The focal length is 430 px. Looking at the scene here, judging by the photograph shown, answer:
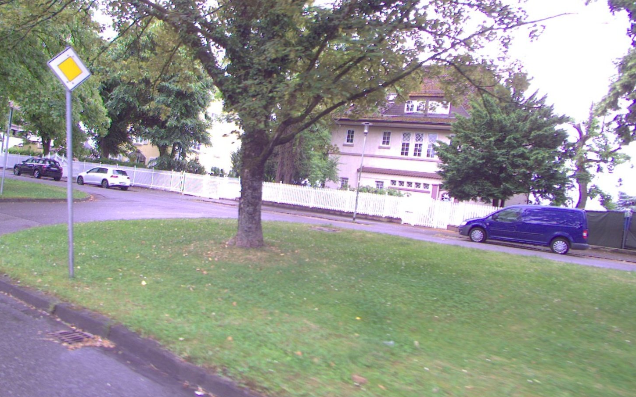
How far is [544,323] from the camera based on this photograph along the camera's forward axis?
6113 millimetres

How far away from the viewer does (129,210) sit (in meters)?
15.5

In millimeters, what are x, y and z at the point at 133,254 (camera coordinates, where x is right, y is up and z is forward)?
(-3283, -965, 7533)

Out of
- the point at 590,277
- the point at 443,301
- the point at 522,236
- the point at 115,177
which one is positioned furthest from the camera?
the point at 115,177

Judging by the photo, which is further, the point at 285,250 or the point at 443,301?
the point at 285,250

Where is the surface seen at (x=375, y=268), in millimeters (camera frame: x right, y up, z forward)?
(1132, -1351, 8689)

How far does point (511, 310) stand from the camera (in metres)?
6.71

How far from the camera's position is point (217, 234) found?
35.7ft

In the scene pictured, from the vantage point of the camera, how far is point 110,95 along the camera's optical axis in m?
33.2

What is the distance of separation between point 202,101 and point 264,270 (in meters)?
28.8

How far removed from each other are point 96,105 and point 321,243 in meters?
13.0

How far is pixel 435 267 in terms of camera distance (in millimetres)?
9569

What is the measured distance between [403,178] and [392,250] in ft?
70.4

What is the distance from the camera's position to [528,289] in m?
8.05

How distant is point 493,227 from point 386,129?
16.3 m

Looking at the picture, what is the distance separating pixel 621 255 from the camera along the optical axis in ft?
66.2

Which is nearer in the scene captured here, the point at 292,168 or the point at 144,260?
the point at 144,260

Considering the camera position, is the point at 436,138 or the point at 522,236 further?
the point at 436,138

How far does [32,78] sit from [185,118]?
1814 cm

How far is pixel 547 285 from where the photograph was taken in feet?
28.0

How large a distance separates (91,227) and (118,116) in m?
34.7

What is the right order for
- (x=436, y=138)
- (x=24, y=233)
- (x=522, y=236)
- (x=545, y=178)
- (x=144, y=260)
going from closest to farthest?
(x=144, y=260), (x=24, y=233), (x=522, y=236), (x=545, y=178), (x=436, y=138)

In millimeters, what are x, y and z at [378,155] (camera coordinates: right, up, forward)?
(4541, 3112, 33312)
